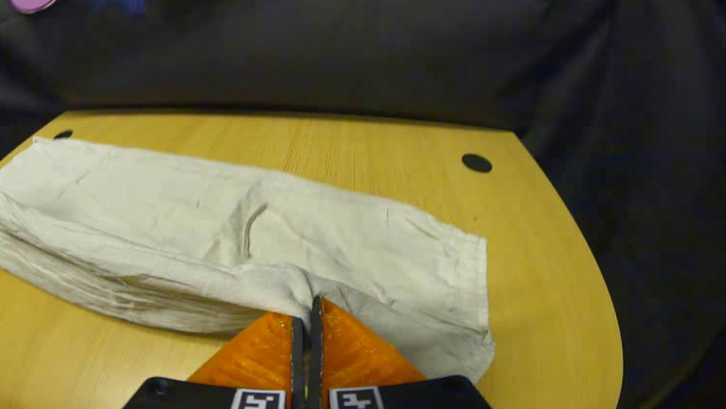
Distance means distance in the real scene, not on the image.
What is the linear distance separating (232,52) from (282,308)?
49.9cm

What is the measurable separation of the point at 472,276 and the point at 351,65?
41.1cm

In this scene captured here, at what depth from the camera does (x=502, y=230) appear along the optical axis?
394mm

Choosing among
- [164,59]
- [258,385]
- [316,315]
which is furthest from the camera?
[164,59]

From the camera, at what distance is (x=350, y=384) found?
0.279 feet

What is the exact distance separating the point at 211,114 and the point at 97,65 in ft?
0.963

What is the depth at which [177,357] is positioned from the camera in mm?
205

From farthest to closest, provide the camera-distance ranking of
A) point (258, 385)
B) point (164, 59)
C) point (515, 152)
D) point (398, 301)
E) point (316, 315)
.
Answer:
point (515, 152) → point (164, 59) → point (398, 301) → point (316, 315) → point (258, 385)

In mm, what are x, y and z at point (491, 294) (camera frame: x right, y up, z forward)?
(147, -114, 314)

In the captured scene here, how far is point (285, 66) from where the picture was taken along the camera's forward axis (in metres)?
0.472

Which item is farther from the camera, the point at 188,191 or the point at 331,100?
the point at 331,100

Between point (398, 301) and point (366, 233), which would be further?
point (366, 233)

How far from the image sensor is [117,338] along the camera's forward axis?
19.7 centimetres

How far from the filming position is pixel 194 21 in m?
0.384

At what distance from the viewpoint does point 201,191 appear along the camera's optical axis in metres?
0.366

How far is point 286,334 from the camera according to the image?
0.113m

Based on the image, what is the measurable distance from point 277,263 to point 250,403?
9.78 inches

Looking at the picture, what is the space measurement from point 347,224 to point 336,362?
0.868 feet

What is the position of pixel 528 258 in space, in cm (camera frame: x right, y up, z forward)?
(21.7, -8.3, 35.9)

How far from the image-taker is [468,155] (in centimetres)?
52.6

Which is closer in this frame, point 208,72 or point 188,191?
point 188,191

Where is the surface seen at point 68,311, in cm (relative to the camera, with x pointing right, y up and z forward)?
(-29.0, -14.2, 19.4)

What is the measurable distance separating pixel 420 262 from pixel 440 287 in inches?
1.56
